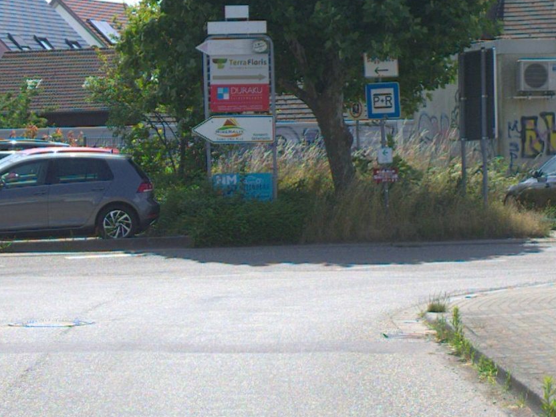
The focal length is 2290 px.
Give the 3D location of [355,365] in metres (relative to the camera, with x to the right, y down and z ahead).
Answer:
(0.58, 1.15, 17.03)

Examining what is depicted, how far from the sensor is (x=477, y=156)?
143 ft

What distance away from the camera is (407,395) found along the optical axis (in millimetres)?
14997

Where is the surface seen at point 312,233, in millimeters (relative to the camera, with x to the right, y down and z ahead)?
(555, 400, 36819)

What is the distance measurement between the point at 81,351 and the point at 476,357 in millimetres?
3123

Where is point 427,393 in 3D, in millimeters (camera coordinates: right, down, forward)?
(979, 1211, 15060)

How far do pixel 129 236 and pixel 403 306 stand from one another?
12801 millimetres

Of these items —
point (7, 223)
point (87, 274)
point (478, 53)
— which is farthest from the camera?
point (478, 53)

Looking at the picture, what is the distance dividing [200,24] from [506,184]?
596 cm

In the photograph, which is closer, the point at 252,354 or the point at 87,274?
the point at 252,354

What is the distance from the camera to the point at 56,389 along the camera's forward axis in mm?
15058

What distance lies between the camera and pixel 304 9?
3763cm

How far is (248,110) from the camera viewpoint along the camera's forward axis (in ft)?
140

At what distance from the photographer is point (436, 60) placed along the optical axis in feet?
126

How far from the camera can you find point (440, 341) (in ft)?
63.1

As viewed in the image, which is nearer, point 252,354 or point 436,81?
point 252,354

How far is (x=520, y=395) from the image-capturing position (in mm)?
14927

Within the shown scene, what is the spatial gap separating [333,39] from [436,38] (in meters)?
2.04

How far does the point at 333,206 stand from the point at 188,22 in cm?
458

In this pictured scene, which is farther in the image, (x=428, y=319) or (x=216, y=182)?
(x=216, y=182)

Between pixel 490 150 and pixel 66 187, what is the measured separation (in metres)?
14.0

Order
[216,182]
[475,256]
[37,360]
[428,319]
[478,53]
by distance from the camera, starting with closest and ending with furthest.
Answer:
[37,360], [428,319], [475,256], [478,53], [216,182]

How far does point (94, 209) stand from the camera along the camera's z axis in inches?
1425
